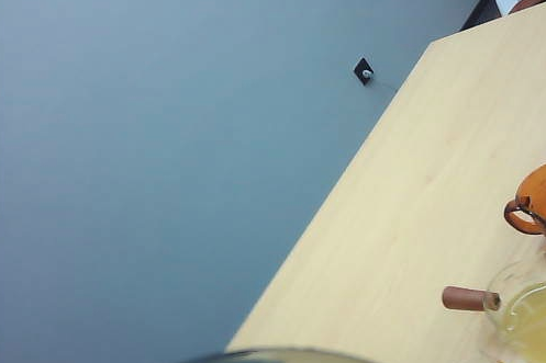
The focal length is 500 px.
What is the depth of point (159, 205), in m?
1.604
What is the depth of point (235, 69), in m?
1.756
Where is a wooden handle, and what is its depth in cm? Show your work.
Position in the image: (456, 297)
Edge pixels: (441, 296), (498, 301)
Span in the image = sqrt((498 - 441)**2 + (301 - 296)**2) = 57 px
Actual span ~ 4.6 cm
Distance = focal length * actual span / span in the image = 500 * 4.6 / 57 = 40.4 cm
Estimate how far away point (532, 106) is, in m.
0.575
